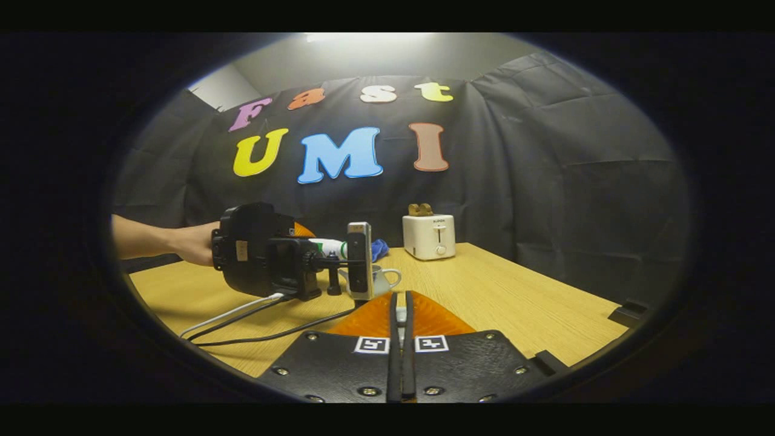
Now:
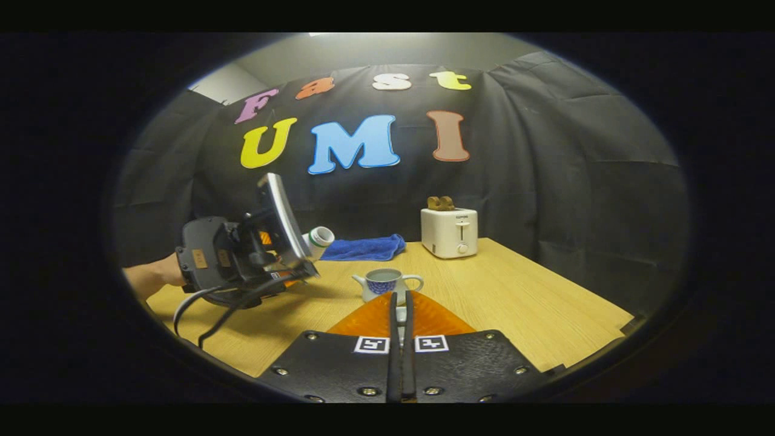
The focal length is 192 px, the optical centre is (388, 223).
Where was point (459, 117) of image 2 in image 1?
[439, 129]
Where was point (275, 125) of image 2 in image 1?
[267, 134]
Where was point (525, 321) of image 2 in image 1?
[497, 308]
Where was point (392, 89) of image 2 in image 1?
[378, 101]
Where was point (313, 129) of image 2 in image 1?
[304, 140]
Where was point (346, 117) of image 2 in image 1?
[334, 128]
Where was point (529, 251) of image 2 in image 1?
[508, 252]
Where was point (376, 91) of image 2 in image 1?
[363, 104]
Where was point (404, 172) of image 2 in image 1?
[386, 182]
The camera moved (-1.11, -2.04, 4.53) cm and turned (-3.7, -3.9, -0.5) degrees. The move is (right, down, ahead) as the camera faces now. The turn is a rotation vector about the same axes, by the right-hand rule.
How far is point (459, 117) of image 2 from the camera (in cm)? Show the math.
Match in image 1: (439, 129)
Lens distortion: too large to triangulate
Depth by eye: about 65.2 cm
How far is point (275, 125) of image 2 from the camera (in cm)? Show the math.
Match in image 1: (267, 134)
Lens distortion: too large to triangulate
Depth by eye: about 70.0 cm
